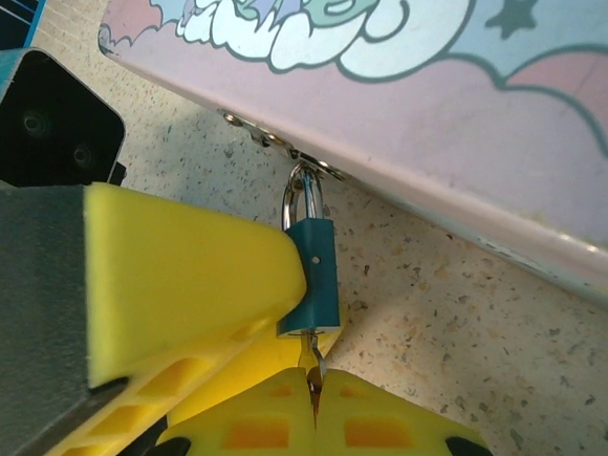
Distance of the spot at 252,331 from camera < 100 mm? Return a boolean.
true
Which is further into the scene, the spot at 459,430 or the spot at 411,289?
spot at 411,289
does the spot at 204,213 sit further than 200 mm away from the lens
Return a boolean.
false
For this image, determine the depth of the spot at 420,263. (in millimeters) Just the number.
125
